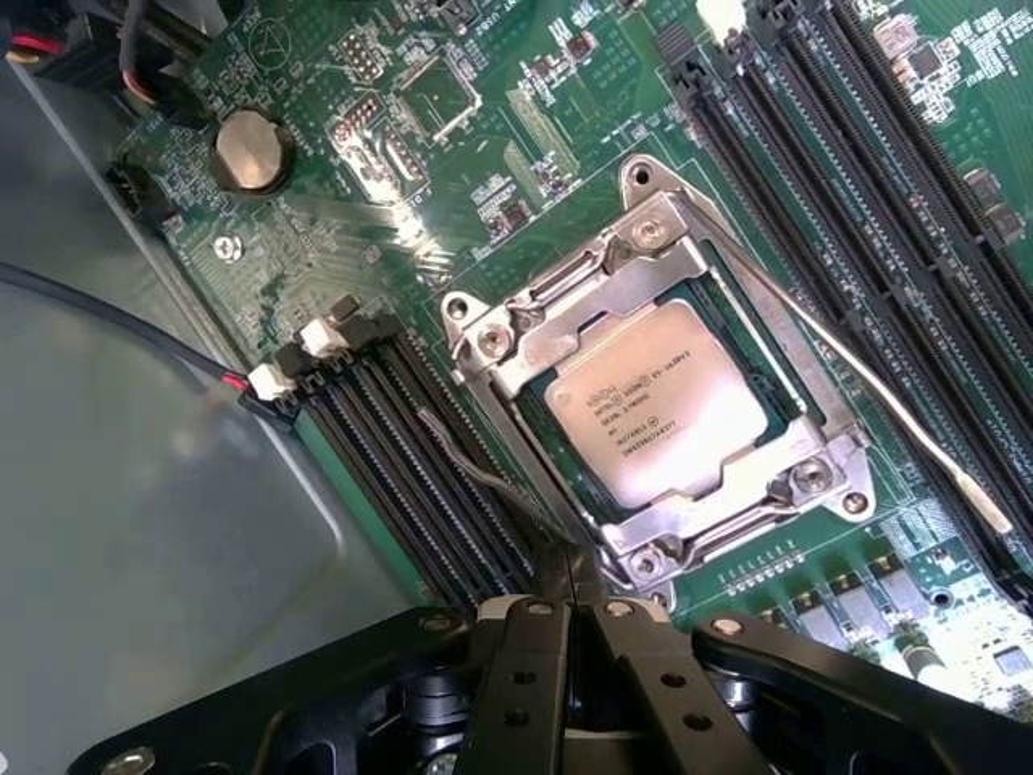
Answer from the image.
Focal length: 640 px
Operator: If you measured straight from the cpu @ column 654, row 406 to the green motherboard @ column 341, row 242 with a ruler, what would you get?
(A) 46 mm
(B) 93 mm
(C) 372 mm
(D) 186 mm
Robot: (B)
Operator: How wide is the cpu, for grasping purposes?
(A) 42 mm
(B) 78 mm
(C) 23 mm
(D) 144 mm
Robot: (A)
